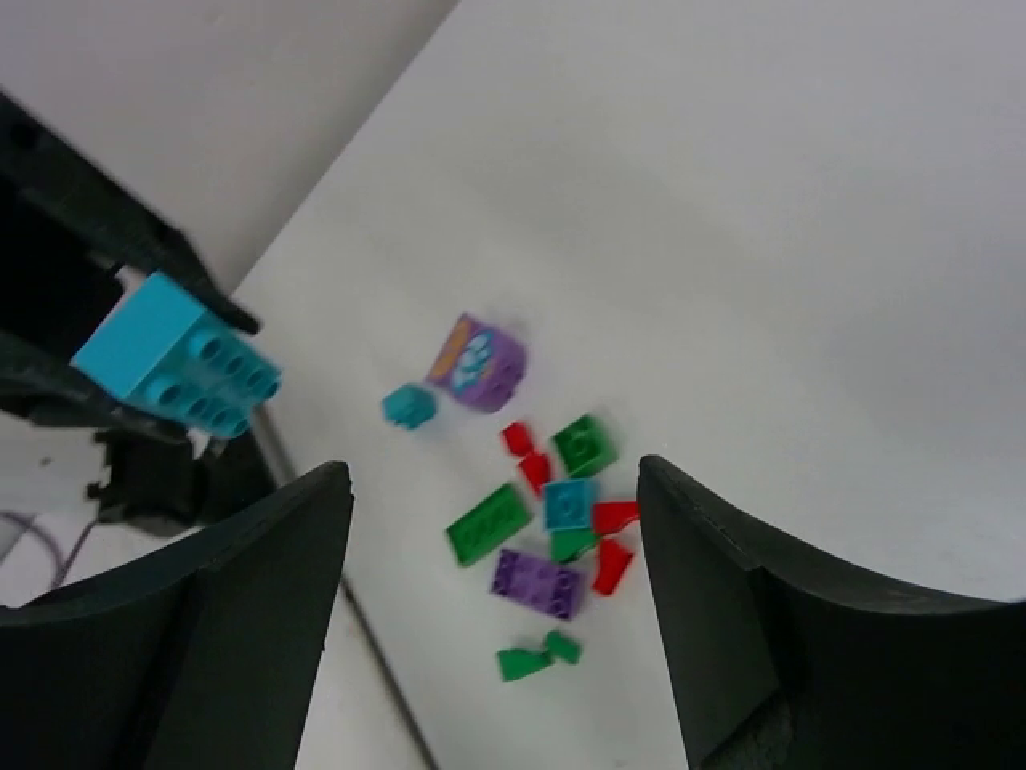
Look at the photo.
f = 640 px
Which way in the image should the green brick near (500, 514) be dragged so it ends up nearer the teal lego near (162, 353), left or right? Left
Suppose the teal lego near (162, 353) and the green brick near (500, 514) swapped spots. In the image, which side of the green brick near (500, 514) would the teal lego near (162, 353) then be on: left or right? Right
With focus locked on the teal lego near (162, 353), does the green brick near (500, 514) sit behind the focus or in front of the focus? Behind the focus
